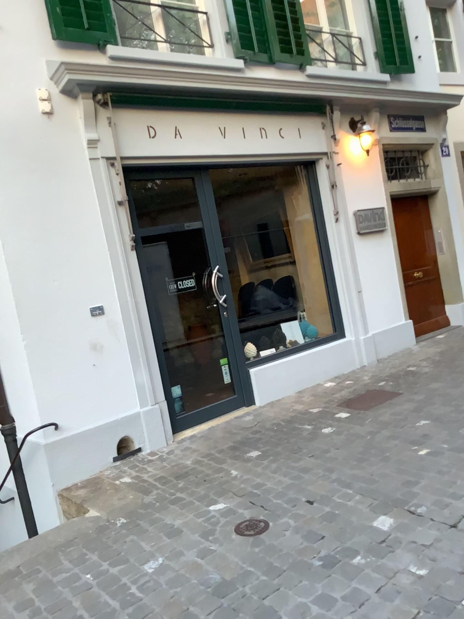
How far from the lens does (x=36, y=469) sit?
395cm

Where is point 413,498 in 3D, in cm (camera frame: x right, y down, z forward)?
(98, 105, 275)

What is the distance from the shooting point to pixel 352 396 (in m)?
4.69

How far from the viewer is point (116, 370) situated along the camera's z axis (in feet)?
13.8

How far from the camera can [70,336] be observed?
3984 mm

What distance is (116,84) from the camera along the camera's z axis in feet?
13.8

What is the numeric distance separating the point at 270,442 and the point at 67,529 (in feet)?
5.14

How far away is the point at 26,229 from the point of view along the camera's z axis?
3.83 m

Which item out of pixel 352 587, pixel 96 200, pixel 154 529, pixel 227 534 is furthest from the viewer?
pixel 96 200

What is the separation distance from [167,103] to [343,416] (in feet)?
10.2

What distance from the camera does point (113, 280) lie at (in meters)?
4.23

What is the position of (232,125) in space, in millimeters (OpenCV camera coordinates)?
(11, -1691, 4902)

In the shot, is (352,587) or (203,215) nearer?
(352,587)

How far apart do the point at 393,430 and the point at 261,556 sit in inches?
65.1

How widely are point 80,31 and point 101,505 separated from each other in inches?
141

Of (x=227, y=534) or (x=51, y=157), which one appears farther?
(x=51, y=157)

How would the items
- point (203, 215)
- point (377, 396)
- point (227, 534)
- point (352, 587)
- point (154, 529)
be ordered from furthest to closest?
point (203, 215) > point (377, 396) > point (154, 529) > point (227, 534) > point (352, 587)

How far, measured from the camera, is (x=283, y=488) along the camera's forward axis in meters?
3.11

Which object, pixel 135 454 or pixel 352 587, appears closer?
pixel 352 587

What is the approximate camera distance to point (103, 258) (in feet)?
13.8

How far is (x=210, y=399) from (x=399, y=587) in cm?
301

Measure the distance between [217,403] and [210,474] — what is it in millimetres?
1424

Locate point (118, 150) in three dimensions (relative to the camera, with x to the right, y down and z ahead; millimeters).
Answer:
(-932, -1266, 4250)
